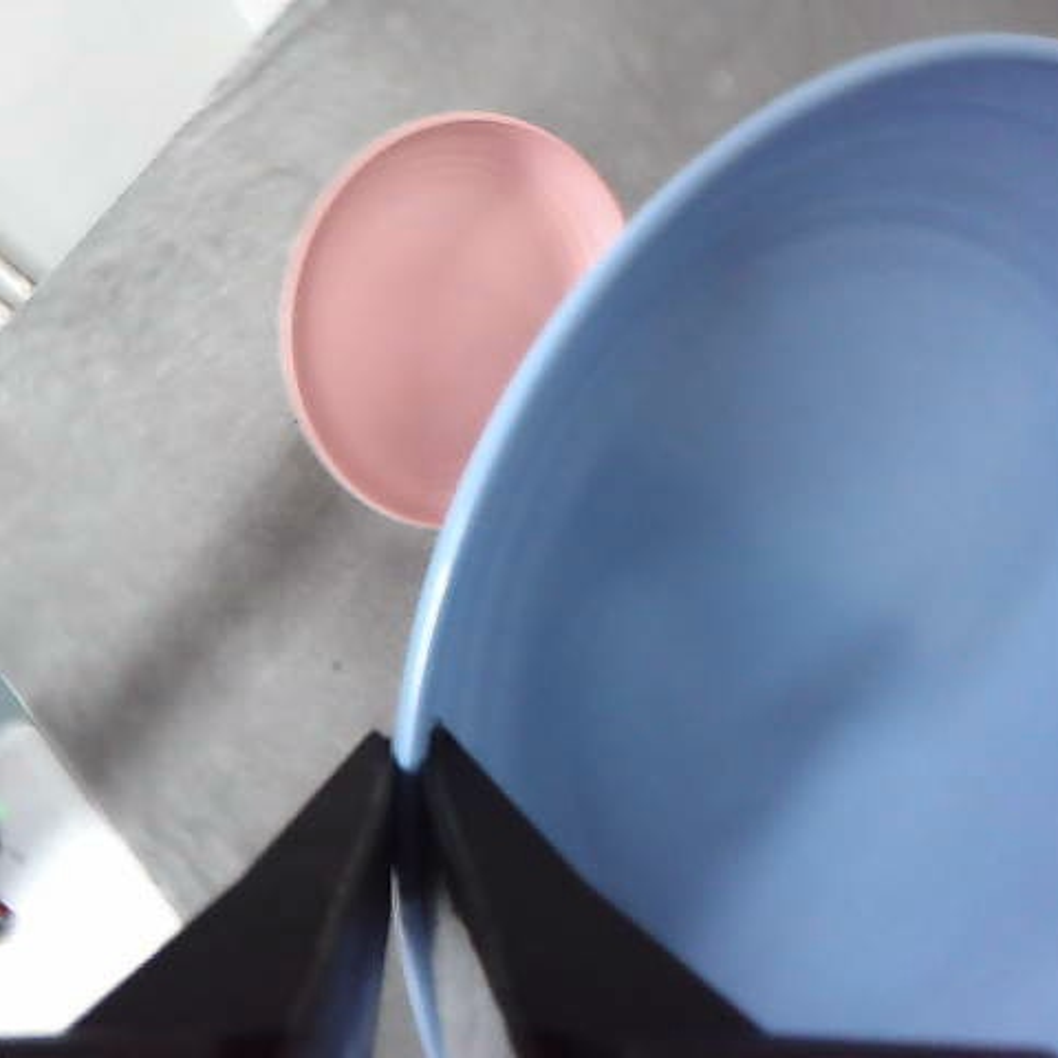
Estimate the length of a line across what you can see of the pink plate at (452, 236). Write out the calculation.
Real span ≈ 18.6 cm
Edge pixels: (322, 457), (524, 124)
Span in the image = √((524 − 322)² + (457 − 124)²) = 389 px
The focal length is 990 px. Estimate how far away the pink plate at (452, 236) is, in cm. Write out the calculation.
Distance = focal length × real span ÷ span in the image = 990 × 18.6 ÷ 389 = 47.3 cm
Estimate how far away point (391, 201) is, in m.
0.471
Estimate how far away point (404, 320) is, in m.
0.501
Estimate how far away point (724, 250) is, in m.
0.149
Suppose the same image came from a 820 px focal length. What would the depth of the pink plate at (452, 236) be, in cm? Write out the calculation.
Distance = focal length × real span ÷ span in the image = 820 × 18.6 ÷ 389 = 39.2 cm
